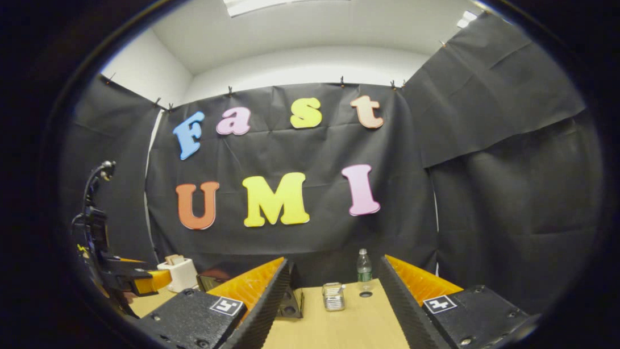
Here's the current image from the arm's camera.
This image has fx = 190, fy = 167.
Checking: how far is the bottle at (365, 268) from my camera right now? Round it. About 67 cm.
Find the distance between the point at (349, 307) and the camera. Round it. About 51 cm.
Depth of the point at (324, 104) from the viewer? Round it. About 114 cm.
Please report the distance between the lens and the point at (342, 267). Round it. About 84 cm.
camera to the point at (187, 257) distance pls
Round it. About 77 cm.
Estimate the distance between the camera and the point at (363, 319). Round it. About 40 cm.
